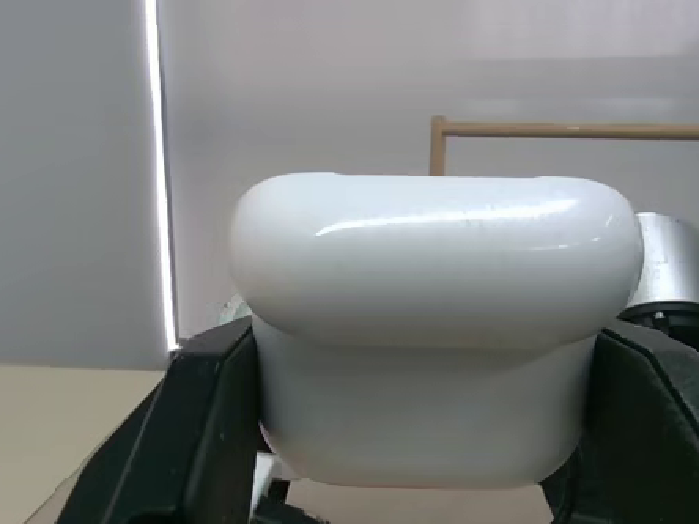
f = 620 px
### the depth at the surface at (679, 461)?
About 6.4 centimeters.

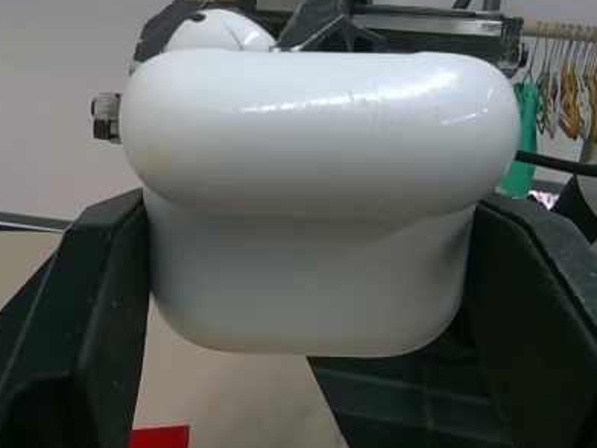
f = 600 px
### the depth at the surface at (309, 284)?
About 9.1 centimeters.

